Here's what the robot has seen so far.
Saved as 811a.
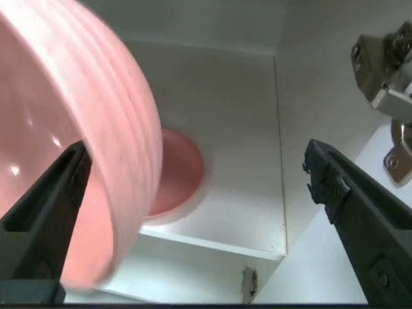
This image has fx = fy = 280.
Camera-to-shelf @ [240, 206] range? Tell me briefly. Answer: Somewhere near 35.7 cm.
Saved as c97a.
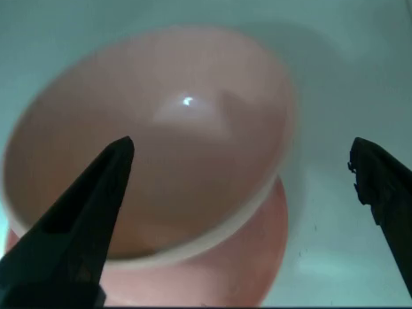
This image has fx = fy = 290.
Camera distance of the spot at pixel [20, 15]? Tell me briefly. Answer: Estimated at 32.1 cm.
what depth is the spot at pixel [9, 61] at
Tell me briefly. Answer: Estimated at 27.8 cm.
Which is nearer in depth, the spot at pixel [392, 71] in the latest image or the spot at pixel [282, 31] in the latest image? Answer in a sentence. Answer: The spot at pixel [392, 71] in the latest image is nearer the lens.
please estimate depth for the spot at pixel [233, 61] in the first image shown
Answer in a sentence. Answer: I'd estimate 56.9 cm.
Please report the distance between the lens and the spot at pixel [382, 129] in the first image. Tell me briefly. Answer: About 16.7 cm from the camera.
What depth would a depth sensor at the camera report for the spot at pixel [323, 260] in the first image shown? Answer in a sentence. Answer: It's about 23.3 cm away.
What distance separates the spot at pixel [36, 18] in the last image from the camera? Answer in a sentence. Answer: It's roughly 31.3 cm from the lens.
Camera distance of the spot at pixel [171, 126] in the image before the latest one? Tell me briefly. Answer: Estimated at 44.5 cm.
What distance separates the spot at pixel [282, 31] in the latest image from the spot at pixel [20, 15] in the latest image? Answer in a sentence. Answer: My estimate is 28.3 cm.
